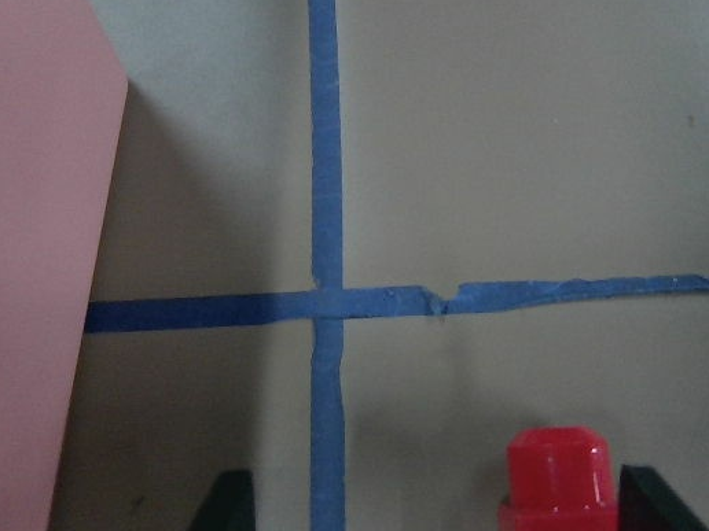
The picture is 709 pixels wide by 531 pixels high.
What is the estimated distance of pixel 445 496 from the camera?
0.613 ft

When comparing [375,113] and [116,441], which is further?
[375,113]

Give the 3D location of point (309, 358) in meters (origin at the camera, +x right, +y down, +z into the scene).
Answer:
(-0.014, 0.029, 0.202)

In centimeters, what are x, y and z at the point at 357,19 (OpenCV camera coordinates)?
(0.1, -9.2, 23.6)

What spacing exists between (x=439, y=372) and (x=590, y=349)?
4.8cm

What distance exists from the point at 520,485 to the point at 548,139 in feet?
0.378

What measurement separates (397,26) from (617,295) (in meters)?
0.125

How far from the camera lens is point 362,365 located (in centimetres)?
20.0

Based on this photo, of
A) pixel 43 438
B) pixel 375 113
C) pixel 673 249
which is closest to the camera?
pixel 43 438

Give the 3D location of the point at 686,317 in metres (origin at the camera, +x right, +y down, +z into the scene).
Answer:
(0.105, 0.017, 0.195)

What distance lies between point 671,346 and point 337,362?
10.4 cm

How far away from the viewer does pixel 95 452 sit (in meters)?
0.199

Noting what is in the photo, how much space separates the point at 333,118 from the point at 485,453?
12.3cm

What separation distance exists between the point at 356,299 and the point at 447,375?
0.123 feet

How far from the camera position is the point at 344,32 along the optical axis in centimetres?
23.5

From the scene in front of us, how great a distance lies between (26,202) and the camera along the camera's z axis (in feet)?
0.534

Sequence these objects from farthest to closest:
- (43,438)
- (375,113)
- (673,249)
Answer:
(375,113)
(673,249)
(43,438)

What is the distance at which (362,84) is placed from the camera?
0.748ft

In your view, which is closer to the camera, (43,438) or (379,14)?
(43,438)

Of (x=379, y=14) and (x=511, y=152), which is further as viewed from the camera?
(x=379, y=14)

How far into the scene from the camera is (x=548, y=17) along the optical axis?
23.0 centimetres

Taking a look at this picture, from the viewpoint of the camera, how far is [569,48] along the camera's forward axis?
225 millimetres

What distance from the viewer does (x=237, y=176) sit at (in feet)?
0.727
